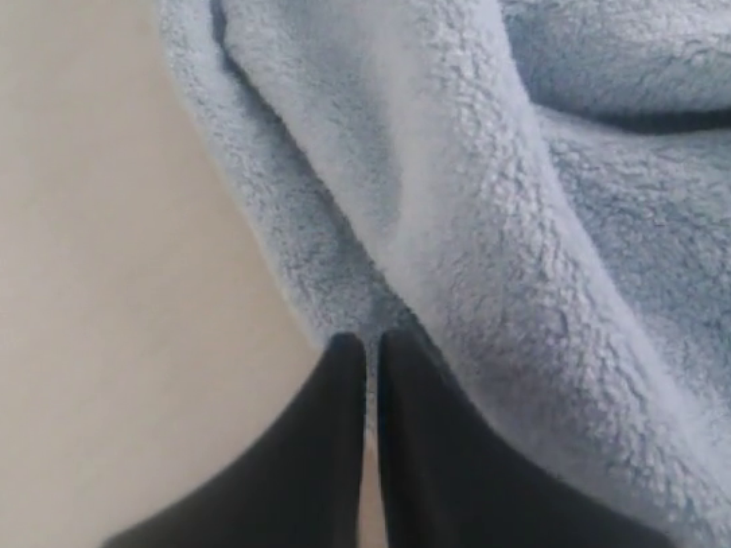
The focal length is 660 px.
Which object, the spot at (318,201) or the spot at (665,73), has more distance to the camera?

The spot at (318,201)

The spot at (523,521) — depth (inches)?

2.4 inches

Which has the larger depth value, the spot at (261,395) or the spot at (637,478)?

The spot at (261,395)

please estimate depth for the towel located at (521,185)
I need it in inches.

4.8 inches

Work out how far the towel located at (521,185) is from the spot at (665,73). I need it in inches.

1.8 inches

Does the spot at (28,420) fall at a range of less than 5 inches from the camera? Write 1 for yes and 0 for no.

0

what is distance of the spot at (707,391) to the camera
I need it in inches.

5.0 inches

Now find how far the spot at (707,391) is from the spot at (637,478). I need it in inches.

1.1 inches

